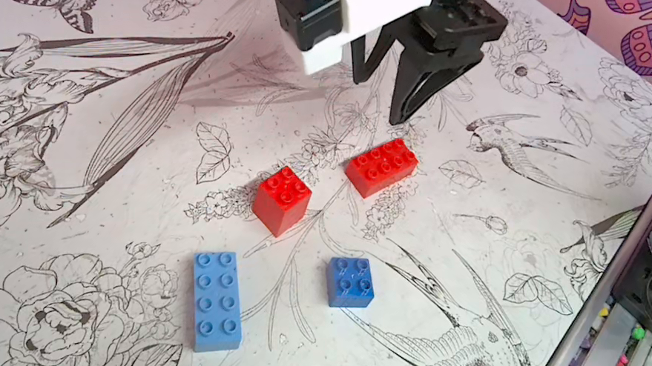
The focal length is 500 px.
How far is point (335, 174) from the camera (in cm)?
47.1
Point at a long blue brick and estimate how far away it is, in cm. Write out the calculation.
Position in the image: (216, 301)
Edges: (216, 253), (219, 350)
Size in the image = √((219 - 216)² + (350 - 253)²) = 97 px
Actual size ≈ 6.6 cm
Distance from the camera = focal length × actual size / size in the image = 500 × 6.6 / 97 = 34.0 cm
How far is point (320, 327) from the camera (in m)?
0.38
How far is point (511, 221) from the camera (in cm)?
48.7
